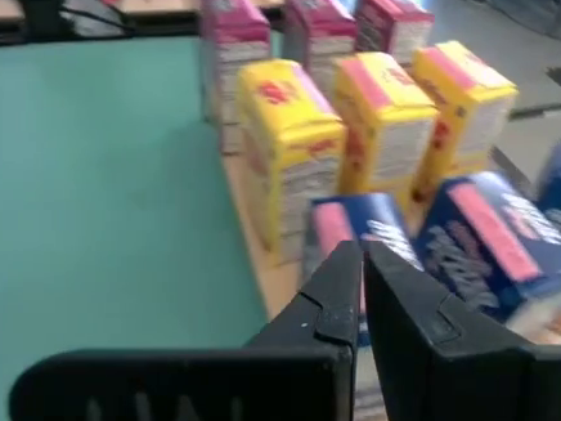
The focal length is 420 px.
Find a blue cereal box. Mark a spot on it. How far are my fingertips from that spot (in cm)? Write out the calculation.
Where the fingertips would meet: pixel (370, 263), depth ≈ 10.9 cm
Blue cereal box: pixel (493, 250), depth ≈ 18.4 cm
Ahead = object depth - fingertip depth = 18.4 - 10.9 = 7.5 cm
Right of the fingertips ≈ 6.1 cm
Down from the fingertips ≈ 0.7 cm
Total distance = sqrt(ahead^2 + right^2 + down^2) = sqrt(7.5^2 + 6.1^2 + 0.7^2) = 9.7 cm
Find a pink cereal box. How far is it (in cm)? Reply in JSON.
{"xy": [236, 46], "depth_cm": 31.2}
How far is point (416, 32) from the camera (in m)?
0.365
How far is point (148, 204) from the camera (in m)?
0.389
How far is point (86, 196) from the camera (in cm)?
38.7
